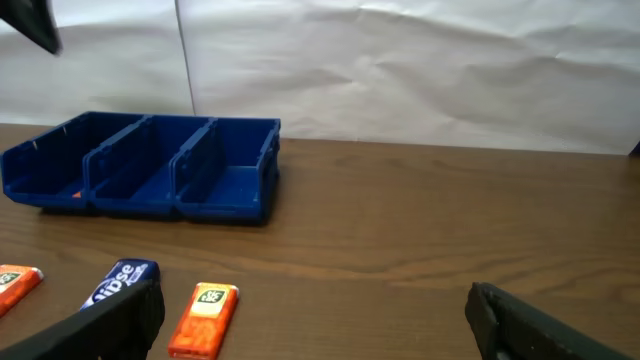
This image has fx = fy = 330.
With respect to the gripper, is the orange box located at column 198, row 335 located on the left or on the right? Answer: left
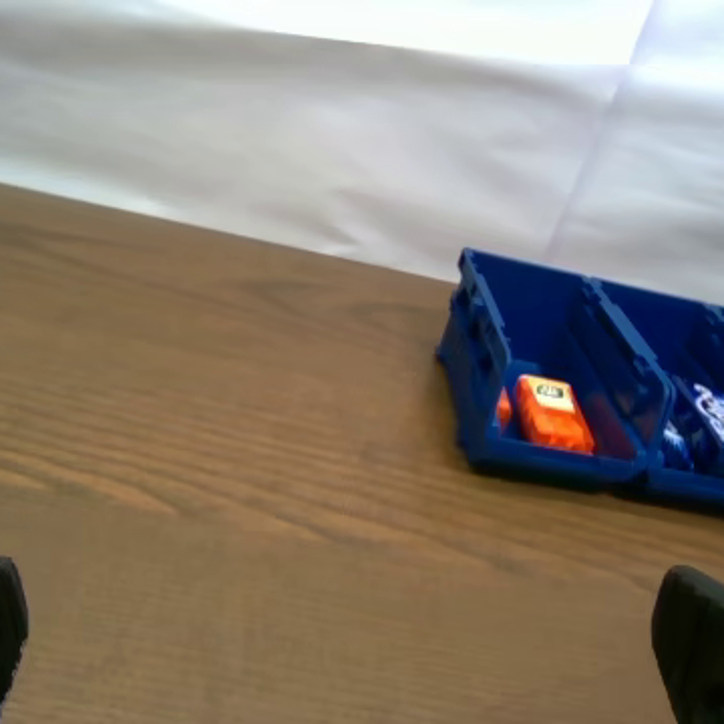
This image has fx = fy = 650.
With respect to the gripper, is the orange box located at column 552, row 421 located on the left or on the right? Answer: right
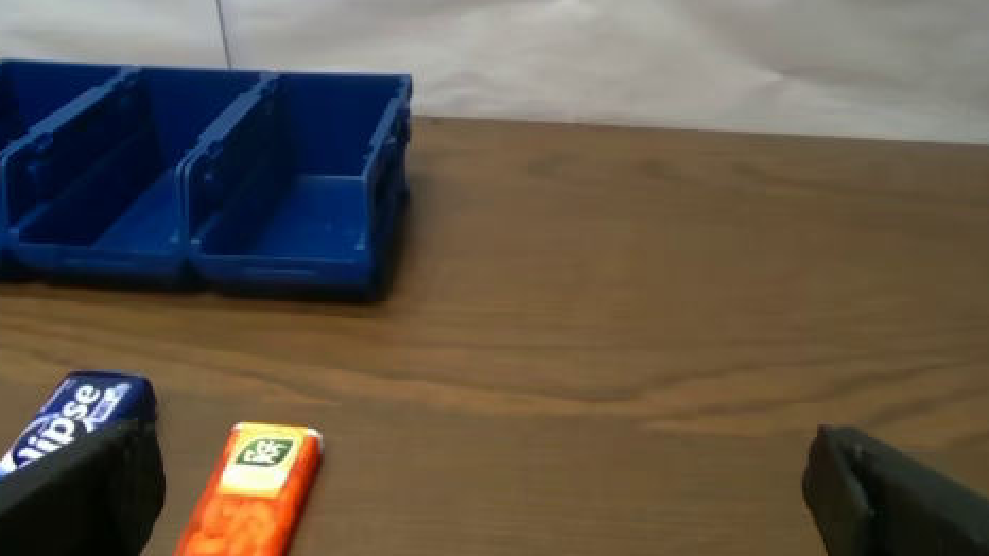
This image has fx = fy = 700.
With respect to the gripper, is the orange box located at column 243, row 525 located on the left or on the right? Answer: left
